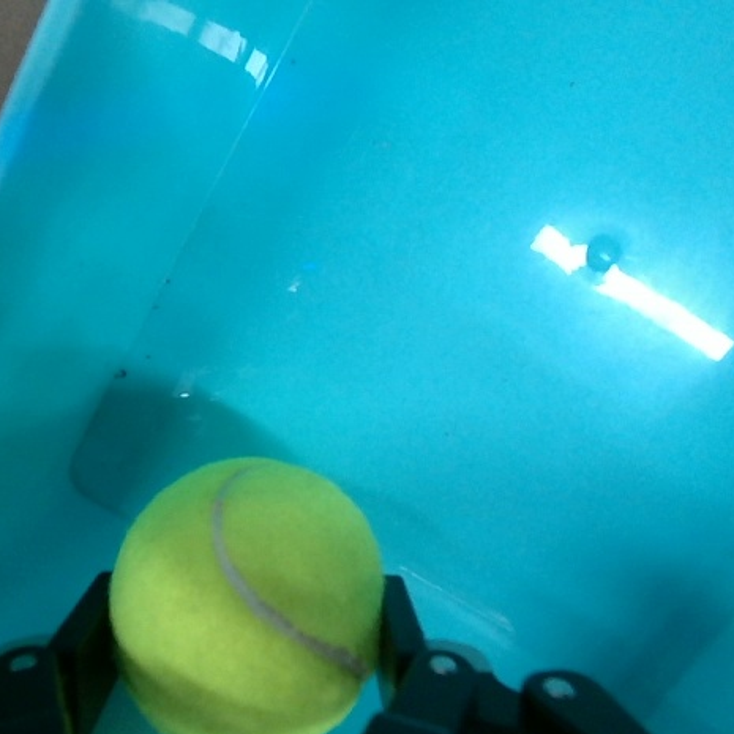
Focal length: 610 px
How big is the gap between the gripper tips and the ball at column 248, row 621? [cm] Digits only.
5.4

